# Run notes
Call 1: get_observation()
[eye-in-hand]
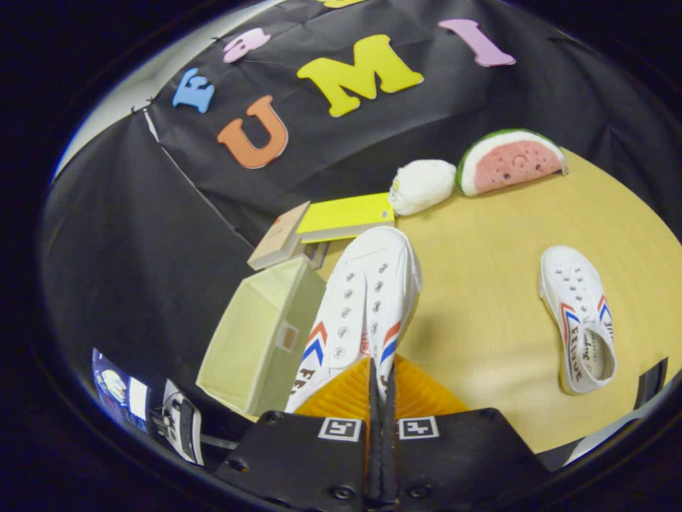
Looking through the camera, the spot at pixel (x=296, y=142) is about 76.9 cm away.
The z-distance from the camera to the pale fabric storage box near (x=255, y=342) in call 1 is 40.3 cm.
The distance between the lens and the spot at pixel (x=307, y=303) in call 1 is 31.9 cm.
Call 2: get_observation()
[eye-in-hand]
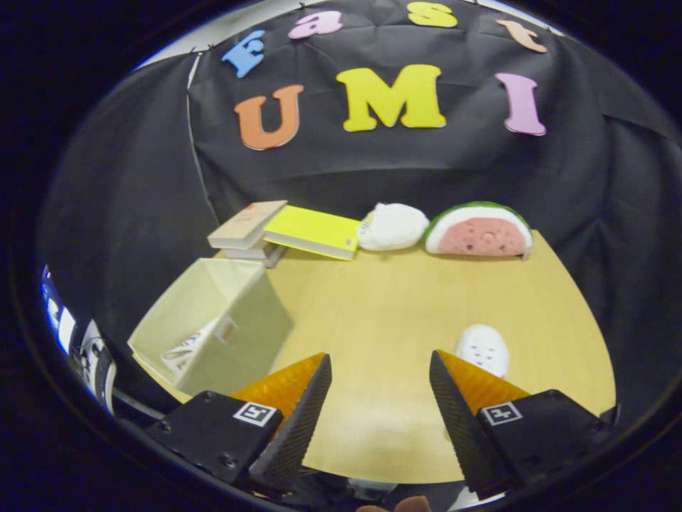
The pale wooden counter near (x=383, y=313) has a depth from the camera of 42.2 cm.
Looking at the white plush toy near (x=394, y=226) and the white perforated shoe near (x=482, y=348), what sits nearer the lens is the white perforated shoe.
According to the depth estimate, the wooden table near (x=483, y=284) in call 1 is 30.8 cm from the camera.
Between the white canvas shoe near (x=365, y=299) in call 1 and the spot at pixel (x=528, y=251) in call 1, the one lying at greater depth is the spot at pixel (x=528, y=251) in call 1.
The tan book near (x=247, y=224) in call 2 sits 65.3 cm from the camera.
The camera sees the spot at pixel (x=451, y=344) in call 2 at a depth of 31.8 cm.
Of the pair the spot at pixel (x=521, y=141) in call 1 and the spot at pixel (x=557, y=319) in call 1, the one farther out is the spot at pixel (x=521, y=141) in call 1.
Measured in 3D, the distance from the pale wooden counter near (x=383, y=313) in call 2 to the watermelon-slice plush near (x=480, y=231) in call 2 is 31.3 cm.
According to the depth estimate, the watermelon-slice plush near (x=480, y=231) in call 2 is 46.0 cm from the camera.
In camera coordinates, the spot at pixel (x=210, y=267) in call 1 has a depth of 97.6 cm.
